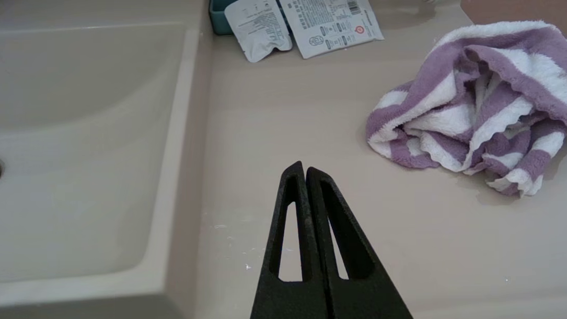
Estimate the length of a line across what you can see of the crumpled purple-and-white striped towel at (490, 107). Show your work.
True size ≈ 13.3 cm
Edge pixels: (473, 174), (514, 21)
Size in pixels = √((514 - 473)² + (174 - 21)²) = 158 px
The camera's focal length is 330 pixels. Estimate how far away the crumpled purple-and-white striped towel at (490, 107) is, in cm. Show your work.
Depth = focal length · true size / size in pixels = 330 · 13.3 / 158 = 27.8 cm
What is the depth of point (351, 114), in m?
0.345
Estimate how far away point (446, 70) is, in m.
0.285
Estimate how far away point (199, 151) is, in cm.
30.4
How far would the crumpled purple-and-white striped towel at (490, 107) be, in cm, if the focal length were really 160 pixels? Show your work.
Depth = focal length · true size / size in pixels = 160 · 13.3 / 158 = 13.5 cm
